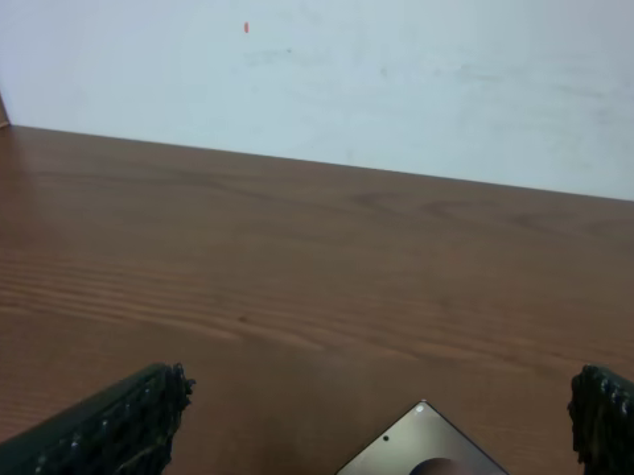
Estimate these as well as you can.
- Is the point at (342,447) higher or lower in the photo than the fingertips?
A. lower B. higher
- A
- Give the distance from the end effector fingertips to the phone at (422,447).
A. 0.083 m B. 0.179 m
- B
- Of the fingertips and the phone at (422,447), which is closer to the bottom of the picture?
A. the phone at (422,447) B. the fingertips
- A
